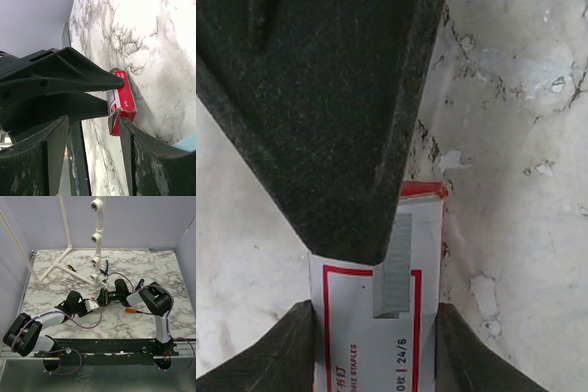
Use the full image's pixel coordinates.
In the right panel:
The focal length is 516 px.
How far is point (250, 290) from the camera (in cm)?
17.4
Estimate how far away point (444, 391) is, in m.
0.112
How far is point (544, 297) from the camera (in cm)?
15.2
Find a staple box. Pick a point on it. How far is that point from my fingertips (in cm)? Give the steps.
Where the fingertips would meet: pixel (376, 316), depth ≈ 14.9 cm
Staple box: pixel (369, 382), depth ≈ 14.1 cm
Forward = object depth − fingertip depth = 14.1 − 14.9 = -0.8 cm
Right of the fingertips ≈ -0.1 cm
Down from the fingertips ≈ 1.7 cm
Straight-line distance = √(forward² + right² + down²) = √((-0.8)² + (-0.1)² + 1.7²) = 1.9 cm
